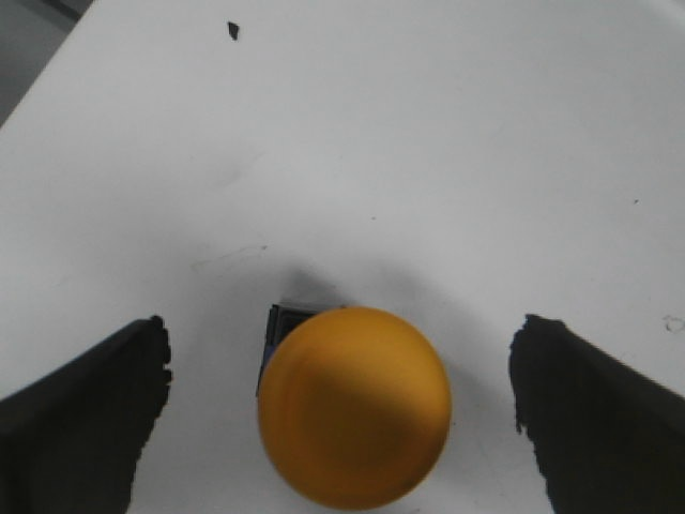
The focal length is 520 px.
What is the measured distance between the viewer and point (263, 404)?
0.102 meters

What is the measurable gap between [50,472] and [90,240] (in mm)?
106

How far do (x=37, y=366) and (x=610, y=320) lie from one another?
0.194m

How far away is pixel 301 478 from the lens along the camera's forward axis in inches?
3.95

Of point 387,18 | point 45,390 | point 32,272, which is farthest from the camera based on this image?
point 387,18

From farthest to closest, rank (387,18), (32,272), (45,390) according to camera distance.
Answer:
(387,18) → (32,272) → (45,390)

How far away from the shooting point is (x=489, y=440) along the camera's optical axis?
7.18 inches

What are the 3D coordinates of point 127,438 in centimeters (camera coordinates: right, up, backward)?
(-4.2, -4.0, -10.4)

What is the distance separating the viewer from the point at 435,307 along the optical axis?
7.24 inches

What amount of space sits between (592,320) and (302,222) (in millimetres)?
111

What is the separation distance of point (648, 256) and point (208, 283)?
160 millimetres

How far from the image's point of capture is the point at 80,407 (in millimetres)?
86

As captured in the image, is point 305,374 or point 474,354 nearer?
point 305,374

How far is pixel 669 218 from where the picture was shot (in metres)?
0.200

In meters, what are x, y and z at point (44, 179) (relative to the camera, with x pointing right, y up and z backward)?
(-0.096, 0.017, -0.169)

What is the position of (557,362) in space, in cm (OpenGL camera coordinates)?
(4.3, -2.6, -10.7)

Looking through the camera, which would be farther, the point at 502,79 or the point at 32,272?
the point at 502,79

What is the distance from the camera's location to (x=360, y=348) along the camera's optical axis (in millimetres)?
104

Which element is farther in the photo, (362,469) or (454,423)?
(454,423)

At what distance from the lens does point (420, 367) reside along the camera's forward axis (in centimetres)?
10.5

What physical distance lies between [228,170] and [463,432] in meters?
0.120

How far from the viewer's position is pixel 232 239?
0.176 meters

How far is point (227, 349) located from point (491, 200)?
10.6 centimetres
